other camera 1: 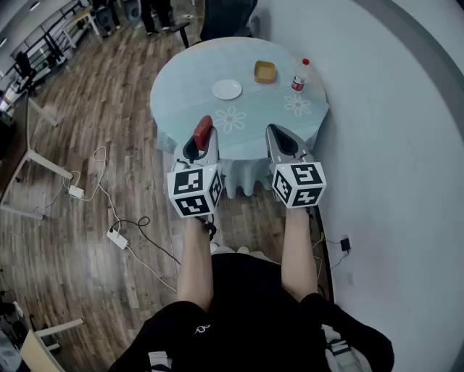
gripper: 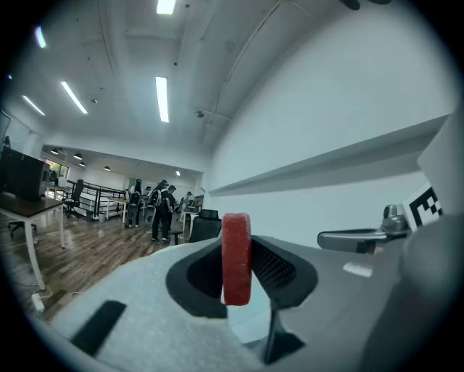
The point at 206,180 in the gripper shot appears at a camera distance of 11.6 ft.
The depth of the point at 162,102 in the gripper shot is 5.1 ft.
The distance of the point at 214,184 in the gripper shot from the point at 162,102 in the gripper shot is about 6.8 ft.
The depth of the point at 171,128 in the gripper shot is 9.8 ft.
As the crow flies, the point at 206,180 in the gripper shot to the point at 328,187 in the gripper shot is 10.9 ft.
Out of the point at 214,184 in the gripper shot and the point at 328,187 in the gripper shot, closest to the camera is the point at 328,187 in the gripper shot.
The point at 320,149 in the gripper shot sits 1.7 ft from the camera.
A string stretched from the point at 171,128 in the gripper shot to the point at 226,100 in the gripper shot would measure 7.1 ft.
